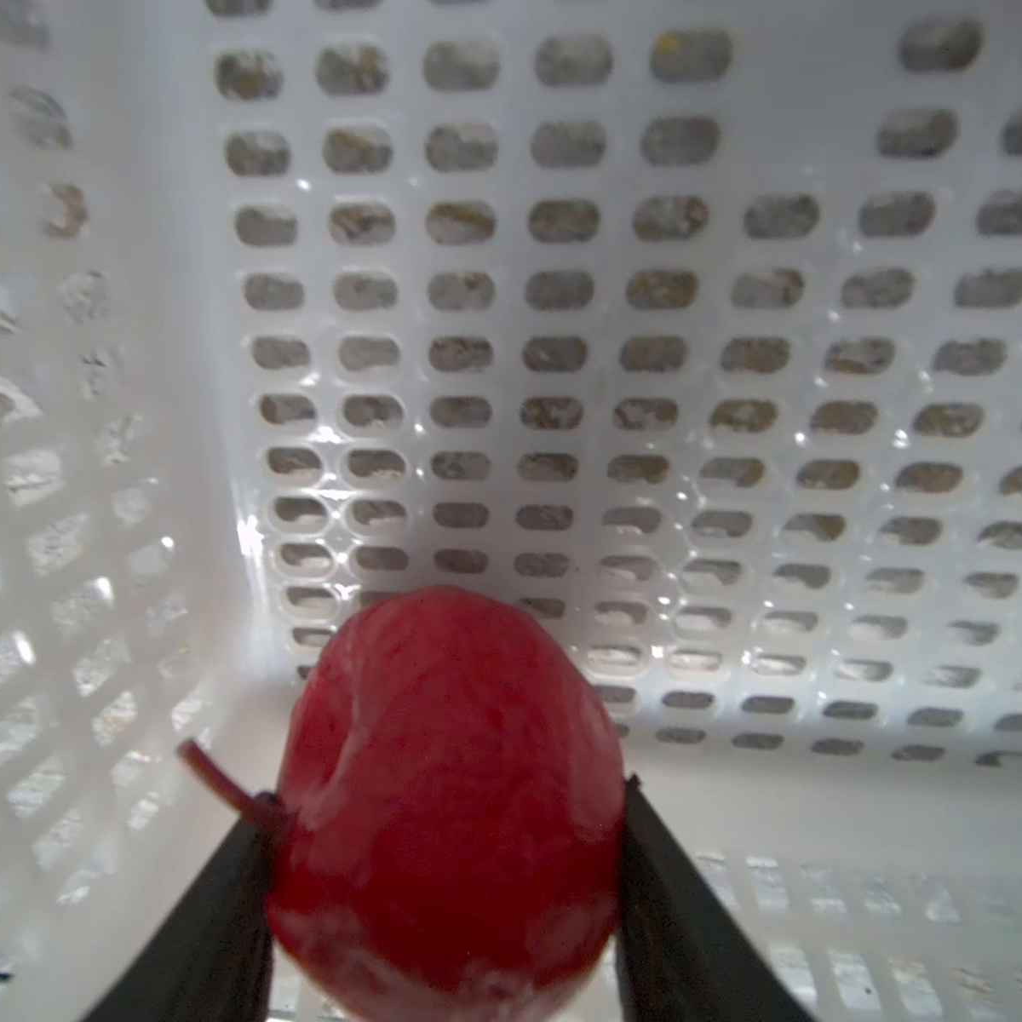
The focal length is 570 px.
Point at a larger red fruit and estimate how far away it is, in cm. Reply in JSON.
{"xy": [451, 775], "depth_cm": 7.4}
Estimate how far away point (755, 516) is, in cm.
10.2
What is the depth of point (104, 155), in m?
0.08
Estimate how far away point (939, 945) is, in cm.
10.5
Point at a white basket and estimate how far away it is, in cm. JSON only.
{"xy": [889, 523], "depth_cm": 10.0}
